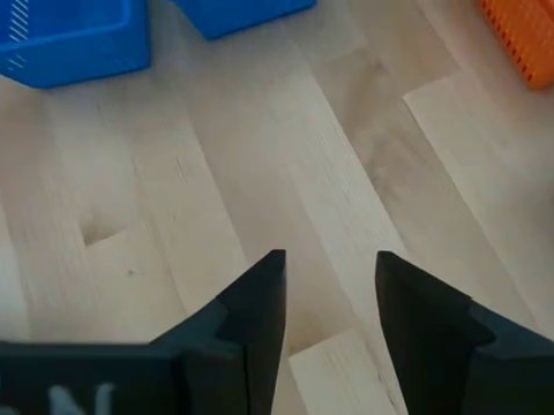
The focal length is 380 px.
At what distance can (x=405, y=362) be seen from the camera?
82mm

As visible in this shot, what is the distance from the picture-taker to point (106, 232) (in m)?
0.25

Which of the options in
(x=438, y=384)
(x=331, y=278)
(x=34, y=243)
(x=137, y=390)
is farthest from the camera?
(x=34, y=243)

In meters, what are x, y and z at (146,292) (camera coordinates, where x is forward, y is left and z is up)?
(0.239, 0.082, -0.053)

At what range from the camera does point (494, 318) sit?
2.57 inches

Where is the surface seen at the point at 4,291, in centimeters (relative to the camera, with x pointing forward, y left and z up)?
(24.9, 17.6, -5.4)

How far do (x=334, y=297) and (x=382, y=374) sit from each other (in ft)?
0.17

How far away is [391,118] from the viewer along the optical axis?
0.25m

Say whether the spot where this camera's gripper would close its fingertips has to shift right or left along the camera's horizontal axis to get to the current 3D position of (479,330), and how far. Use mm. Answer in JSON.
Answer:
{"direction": "right", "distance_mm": 18}

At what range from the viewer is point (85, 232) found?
0.25 metres

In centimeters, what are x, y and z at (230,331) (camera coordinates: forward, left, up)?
(6.1, 0.8, -2.0)

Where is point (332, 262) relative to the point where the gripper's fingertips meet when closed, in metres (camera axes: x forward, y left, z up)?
(0.123, -0.019, -0.015)

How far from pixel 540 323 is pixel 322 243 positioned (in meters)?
0.14

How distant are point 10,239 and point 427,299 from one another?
279mm

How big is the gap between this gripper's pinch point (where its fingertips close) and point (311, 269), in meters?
0.12

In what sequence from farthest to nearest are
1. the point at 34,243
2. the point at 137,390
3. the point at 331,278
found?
the point at 34,243, the point at 331,278, the point at 137,390

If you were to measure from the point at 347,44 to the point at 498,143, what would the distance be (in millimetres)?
126

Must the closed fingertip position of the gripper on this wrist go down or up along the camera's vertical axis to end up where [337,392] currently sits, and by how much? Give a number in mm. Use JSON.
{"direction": "down", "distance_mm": 88}

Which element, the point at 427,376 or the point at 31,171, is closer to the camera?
the point at 427,376

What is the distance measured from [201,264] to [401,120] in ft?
0.54

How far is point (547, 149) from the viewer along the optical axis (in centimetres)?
23.5

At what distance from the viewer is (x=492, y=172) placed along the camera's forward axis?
236mm

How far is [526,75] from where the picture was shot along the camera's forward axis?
0.24 metres

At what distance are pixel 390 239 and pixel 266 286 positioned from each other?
0.17 meters

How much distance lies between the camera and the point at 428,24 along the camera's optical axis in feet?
0.88

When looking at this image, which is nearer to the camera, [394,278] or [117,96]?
[394,278]
